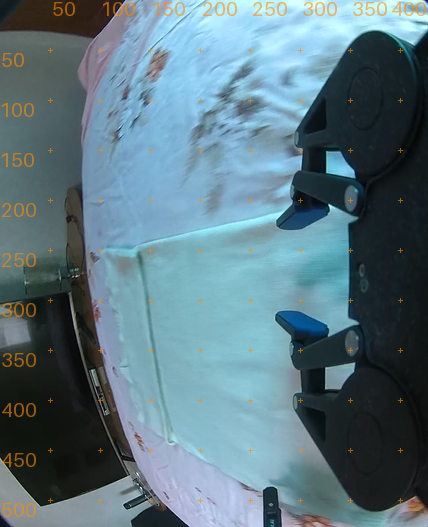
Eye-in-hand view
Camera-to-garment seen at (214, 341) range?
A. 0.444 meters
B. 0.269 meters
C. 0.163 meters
B.
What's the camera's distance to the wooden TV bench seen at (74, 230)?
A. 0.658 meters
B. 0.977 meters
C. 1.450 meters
B.
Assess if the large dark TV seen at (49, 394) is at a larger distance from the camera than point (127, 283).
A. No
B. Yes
B.
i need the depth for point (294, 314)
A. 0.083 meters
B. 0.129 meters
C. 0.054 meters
B.
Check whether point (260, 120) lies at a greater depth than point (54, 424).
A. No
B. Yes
A.
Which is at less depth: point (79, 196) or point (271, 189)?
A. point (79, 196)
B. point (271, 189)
B.
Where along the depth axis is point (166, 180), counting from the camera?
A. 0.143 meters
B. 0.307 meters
B.
